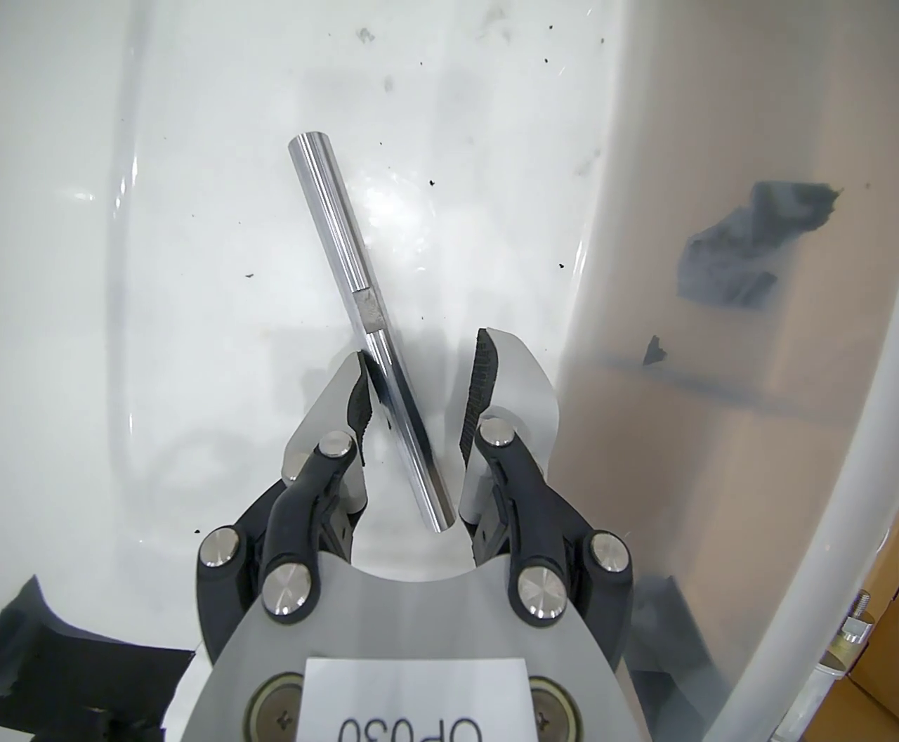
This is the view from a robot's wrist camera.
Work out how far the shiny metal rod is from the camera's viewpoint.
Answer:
10.4 centimetres
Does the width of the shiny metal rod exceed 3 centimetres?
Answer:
no
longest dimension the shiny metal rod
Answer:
15.0 centimetres
